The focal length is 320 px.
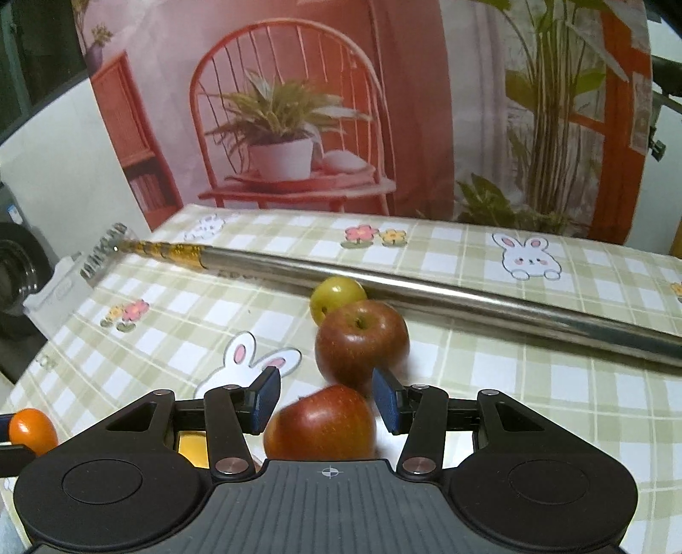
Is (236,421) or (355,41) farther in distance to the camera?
(355,41)

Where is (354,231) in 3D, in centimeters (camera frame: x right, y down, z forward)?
(3.4, -8.3, 39.4)

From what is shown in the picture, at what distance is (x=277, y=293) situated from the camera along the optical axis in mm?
328

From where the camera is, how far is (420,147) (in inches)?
19.58

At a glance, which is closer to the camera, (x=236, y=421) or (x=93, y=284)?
(x=236, y=421)

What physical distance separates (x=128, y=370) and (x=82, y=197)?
3.917 feet

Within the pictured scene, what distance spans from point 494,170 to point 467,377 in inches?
16.65

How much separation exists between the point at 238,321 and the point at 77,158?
1244mm

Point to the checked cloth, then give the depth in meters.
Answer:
(511, 384), 0.203 meters

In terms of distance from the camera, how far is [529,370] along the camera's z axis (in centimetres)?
20.6

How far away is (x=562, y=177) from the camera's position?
41.4cm

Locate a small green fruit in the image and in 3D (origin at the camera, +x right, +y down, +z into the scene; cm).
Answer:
[336,295], at (0.7, -0.1, 24.9)

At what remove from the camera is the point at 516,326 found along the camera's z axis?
222mm

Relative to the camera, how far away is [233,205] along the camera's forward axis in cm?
71.2

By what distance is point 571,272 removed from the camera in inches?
10.54

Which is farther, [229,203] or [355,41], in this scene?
[229,203]

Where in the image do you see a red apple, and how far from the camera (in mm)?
(319, 425), 157 mm

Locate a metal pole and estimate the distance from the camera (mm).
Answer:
[468,300], 238 mm

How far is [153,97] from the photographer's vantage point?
54.1 centimetres

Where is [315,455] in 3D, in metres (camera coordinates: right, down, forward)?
(-0.006, 0.082, 0.151)

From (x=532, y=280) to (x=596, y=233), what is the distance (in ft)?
1.173
